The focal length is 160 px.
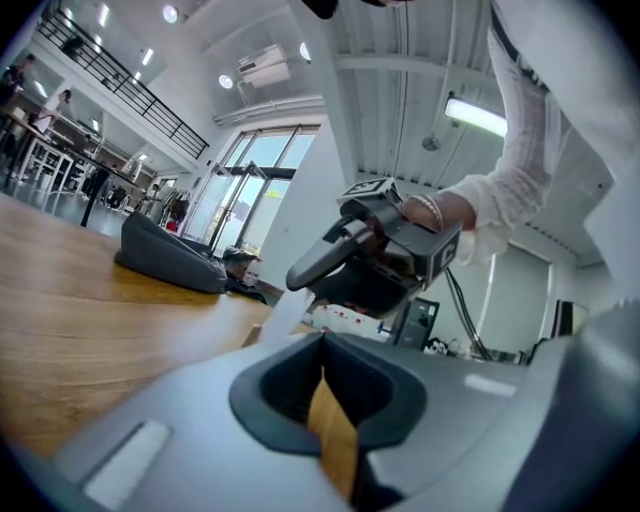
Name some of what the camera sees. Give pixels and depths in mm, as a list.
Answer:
- pale sleeve (283, 305): 175 mm

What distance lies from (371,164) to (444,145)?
1195mm

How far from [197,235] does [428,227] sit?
4.85 metres

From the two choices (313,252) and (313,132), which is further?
(313,132)

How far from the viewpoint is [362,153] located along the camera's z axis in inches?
89.69

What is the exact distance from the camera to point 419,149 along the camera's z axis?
1.77 m

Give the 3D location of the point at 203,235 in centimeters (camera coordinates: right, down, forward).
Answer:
(-303.6, -53.4, 364.9)

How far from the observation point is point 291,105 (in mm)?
3269

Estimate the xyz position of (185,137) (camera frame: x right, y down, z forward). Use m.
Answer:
(-4.246, -3.750, 3.515)

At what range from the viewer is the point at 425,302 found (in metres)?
1.68

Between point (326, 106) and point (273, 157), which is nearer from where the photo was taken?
point (326, 106)

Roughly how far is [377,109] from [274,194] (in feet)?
8.96

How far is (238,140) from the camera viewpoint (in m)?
4.39

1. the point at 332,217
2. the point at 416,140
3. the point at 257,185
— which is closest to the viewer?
the point at 416,140

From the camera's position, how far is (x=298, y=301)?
0.17m

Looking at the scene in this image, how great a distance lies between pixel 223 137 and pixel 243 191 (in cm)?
284.2

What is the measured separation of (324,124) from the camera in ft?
10.73

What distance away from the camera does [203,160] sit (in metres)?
4.15
